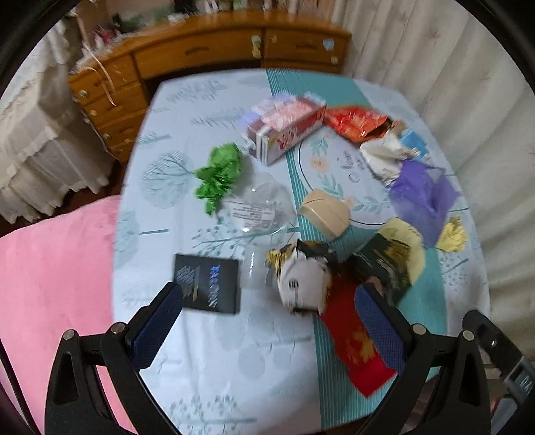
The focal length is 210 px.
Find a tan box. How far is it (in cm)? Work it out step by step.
Position in the image: (324, 212)
Endpoints: (308, 193), (345, 230)
Span in pixels = sqrt((345 - 308)^2 + (230 - 193)^2) = 52 px
Physical span: about 6.1 cm
Depth = focal length * physical span / span in pixels = 210 * 6.1 / 52 = 24.6 cm
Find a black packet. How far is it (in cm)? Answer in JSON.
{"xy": [209, 283], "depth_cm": 20.5}
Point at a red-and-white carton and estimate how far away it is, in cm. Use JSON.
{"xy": [288, 127], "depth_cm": 23.9}
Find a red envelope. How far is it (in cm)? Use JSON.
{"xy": [354, 338], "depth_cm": 18.4}
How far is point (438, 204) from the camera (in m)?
0.205
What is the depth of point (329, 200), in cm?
23.5
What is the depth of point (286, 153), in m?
0.286
